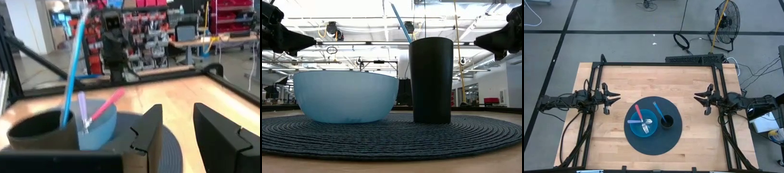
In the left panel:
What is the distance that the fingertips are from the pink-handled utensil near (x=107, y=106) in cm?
35.0 cm
